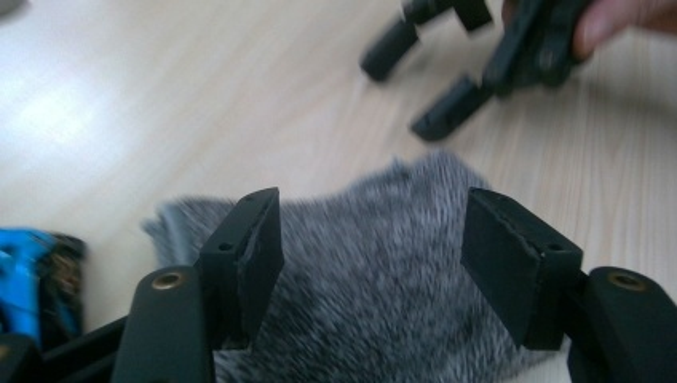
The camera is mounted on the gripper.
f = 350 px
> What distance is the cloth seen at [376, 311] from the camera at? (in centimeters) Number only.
14.2
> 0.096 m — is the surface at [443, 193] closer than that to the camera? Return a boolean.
false
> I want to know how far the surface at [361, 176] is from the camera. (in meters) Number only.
0.194
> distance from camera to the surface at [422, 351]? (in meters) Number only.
0.133
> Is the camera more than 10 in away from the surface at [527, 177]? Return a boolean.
false
